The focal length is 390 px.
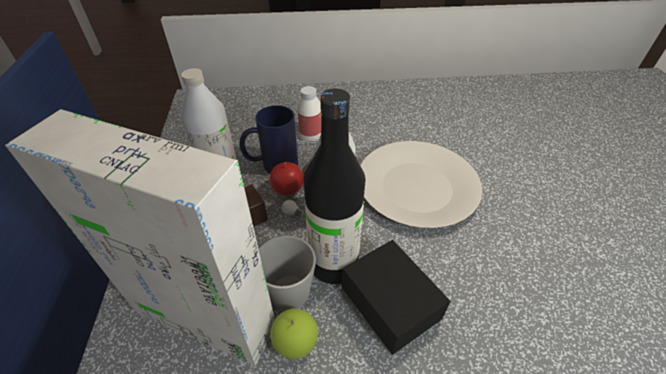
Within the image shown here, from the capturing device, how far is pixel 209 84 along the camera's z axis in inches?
40.66

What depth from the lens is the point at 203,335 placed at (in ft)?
1.61

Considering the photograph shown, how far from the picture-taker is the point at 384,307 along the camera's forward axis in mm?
495

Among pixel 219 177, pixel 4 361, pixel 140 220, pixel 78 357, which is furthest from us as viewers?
pixel 78 357

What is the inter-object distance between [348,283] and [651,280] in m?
0.46

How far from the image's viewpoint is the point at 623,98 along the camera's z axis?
0.93m

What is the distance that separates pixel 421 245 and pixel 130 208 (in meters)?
0.45

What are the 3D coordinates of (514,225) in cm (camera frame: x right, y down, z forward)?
(30.9, 6.5, 65.8)

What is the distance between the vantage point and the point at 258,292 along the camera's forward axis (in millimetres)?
434

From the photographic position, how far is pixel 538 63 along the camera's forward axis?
42.48 inches

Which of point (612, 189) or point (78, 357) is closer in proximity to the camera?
point (612, 189)

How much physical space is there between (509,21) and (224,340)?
98.6cm

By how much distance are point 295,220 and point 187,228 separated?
366 millimetres

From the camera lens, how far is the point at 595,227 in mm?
655

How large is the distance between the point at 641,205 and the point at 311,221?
0.61m

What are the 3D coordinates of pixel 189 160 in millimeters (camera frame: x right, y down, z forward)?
(-115, -21, 311)

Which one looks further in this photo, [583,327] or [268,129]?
[268,129]

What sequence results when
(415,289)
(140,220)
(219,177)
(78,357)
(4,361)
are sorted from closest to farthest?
(219,177), (140,220), (415,289), (4,361), (78,357)

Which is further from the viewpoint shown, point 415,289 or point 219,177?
point 415,289

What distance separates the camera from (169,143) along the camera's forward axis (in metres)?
0.33

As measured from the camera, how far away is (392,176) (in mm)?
735

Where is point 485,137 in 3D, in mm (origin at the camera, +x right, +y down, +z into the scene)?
(326, -105, 824)

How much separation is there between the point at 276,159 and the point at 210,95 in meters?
0.17
